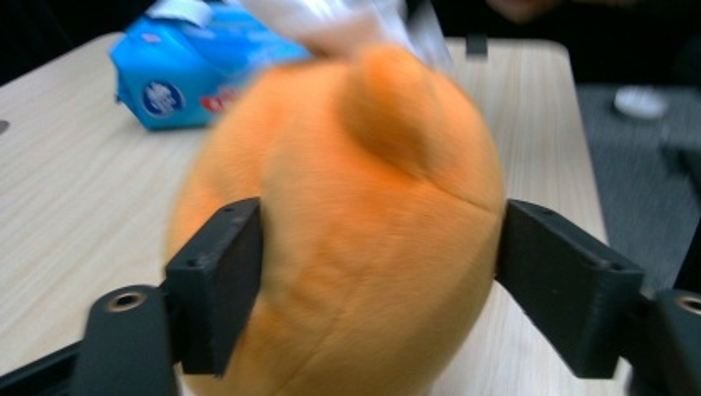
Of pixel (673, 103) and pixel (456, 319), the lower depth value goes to pixel (456, 319).
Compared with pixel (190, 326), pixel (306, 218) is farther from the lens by 3.0cm.
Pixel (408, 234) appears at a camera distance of 8.2cm.
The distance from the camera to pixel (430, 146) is 8.2cm.
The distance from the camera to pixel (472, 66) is 34.5cm.
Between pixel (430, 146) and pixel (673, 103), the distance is 174.7cm.
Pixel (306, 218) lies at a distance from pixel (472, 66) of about 31.0cm.
